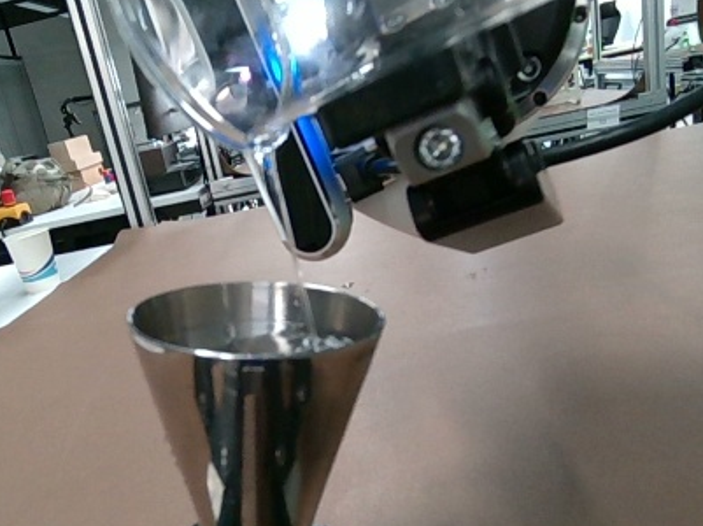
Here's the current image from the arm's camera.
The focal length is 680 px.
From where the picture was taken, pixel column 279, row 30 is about 0.173 m away.
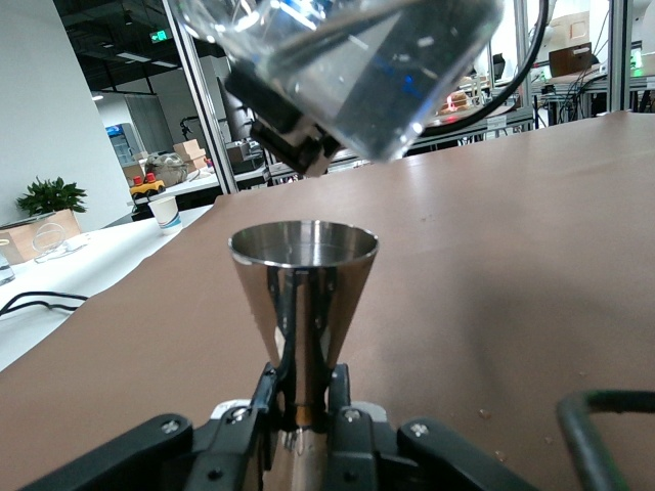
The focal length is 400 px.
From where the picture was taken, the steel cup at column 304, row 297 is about 0.106 m away.
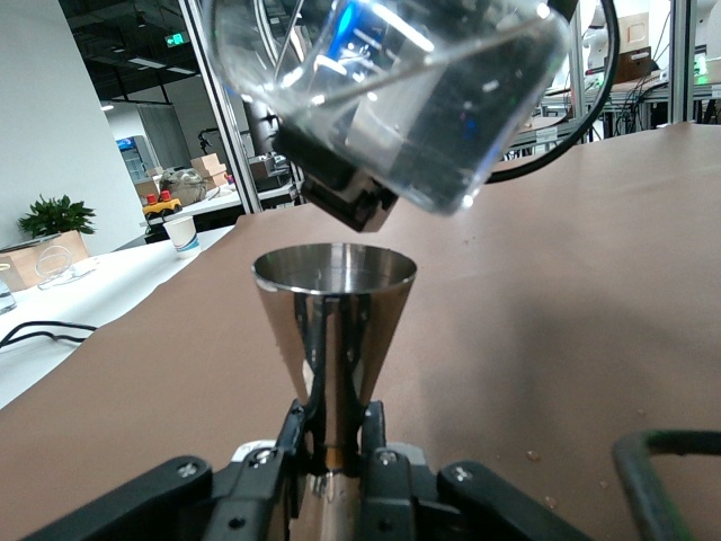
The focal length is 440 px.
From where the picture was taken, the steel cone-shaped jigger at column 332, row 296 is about 0.102 m away.
